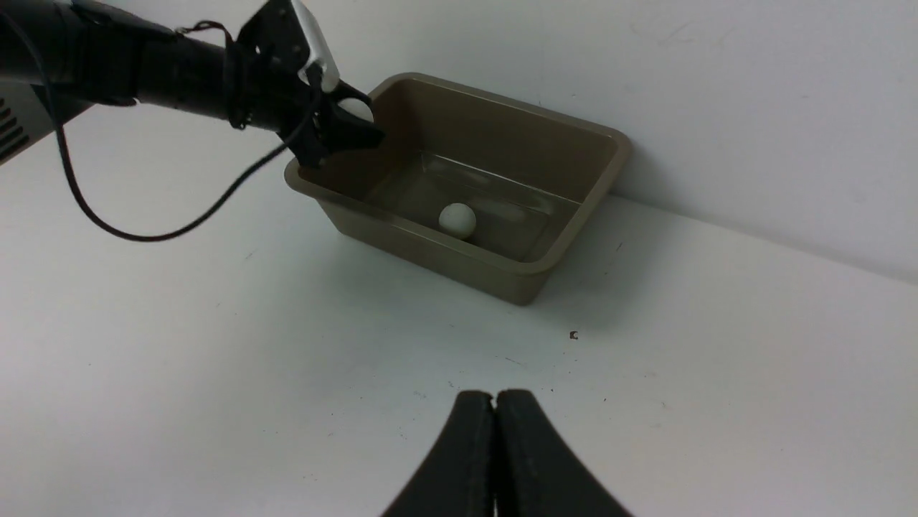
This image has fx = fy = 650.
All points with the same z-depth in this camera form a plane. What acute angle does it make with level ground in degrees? 43°
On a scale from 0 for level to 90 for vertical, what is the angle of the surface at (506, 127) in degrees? 89°
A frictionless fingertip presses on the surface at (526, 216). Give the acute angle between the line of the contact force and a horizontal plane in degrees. 90°
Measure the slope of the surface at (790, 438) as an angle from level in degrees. 0°
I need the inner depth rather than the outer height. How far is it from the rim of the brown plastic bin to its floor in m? 0.096 m
